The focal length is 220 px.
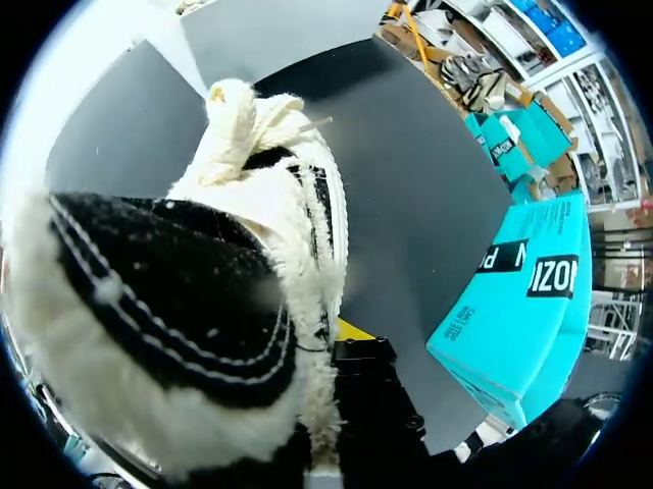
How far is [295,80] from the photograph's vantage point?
214mm

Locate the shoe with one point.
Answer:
[204,294]

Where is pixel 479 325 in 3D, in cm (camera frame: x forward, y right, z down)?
(18.4, 16.9, 9.3)

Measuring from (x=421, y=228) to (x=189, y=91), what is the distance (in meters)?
0.354

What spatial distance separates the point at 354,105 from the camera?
0.745 ft

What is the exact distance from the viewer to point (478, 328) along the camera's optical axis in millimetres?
183

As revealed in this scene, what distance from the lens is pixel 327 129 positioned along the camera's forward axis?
0.721ft

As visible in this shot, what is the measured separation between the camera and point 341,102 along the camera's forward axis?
0.224 m

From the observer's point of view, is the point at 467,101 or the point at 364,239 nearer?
the point at 364,239

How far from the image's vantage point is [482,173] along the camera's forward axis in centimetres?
26.5

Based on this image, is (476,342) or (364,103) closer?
(476,342)

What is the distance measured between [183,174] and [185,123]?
0.071 meters

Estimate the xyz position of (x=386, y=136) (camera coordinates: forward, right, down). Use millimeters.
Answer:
(234, 70, -130)

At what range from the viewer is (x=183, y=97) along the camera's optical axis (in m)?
0.185

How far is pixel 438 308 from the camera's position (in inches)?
9.48

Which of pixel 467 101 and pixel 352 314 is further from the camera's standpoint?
pixel 467 101

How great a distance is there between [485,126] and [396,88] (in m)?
0.973

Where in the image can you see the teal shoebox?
[521,294]

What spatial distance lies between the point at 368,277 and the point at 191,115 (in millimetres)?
288
